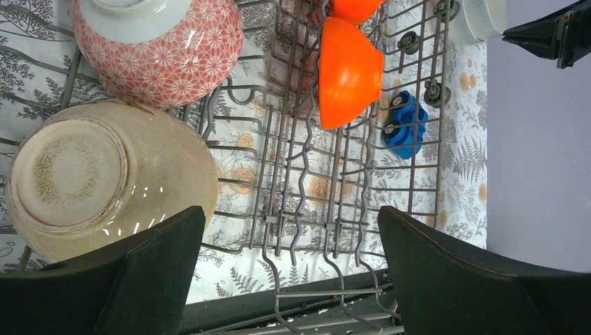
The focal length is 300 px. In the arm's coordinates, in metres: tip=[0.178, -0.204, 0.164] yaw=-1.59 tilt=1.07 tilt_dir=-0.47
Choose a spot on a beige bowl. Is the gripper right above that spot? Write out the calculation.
Beige bowl: at (104, 178)
Spot straight below the gripper: (189, 196)
Offset right in the image ≈ -0.074 m
Offset up in the image ≈ 0.015 m
Image right, in the arm's axes = (cos(yaw), sin(yaw)) = (cos(-1.59), sin(-1.59)) = (-0.019, -1.000)
Image up, in the arm's axes = (-sin(yaw), cos(yaw)) = (1.000, -0.019)
Move = offset right × image right + offset up × image up = -0.074 × (-0.019, -1.000) + 0.015 × (1.000, -0.019) = (0.016, 0.074) m
Target = tip + move = (0.178, -0.204) + (0.016, 0.074) = (0.194, -0.130) m
Length of the move = √(0.016² + 0.074²) = 0.076 m
Lined up (within 0.02 m)? 0.076 ≥ 0.02, so no
